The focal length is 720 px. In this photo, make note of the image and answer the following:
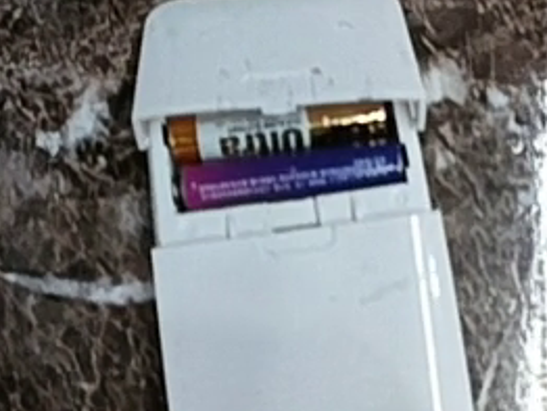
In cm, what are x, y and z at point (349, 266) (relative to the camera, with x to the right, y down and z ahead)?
(1.4, 1.1, 12.8)

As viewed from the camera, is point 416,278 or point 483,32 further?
point 483,32

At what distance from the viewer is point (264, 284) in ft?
0.421

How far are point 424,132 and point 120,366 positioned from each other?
81 millimetres

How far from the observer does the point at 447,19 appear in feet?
0.511

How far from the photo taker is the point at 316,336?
0.413ft

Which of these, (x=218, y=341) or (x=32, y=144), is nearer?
(x=218, y=341)

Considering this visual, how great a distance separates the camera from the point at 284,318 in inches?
4.99

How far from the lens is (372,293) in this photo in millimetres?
127

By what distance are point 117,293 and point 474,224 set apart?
76 millimetres

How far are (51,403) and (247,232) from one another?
0.185ft

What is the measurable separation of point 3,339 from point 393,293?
0.082m

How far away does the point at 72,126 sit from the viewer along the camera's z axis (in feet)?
0.504

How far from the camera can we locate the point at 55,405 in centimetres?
14.1

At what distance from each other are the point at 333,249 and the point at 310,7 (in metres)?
0.050

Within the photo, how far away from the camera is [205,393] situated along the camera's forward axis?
0.409 feet

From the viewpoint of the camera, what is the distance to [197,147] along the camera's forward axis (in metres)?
0.136

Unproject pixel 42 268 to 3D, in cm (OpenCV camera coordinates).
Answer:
(-4.9, 1.4, 14.7)

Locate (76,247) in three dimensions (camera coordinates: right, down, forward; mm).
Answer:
(-42, 9, 148)

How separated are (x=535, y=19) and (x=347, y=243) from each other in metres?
0.073
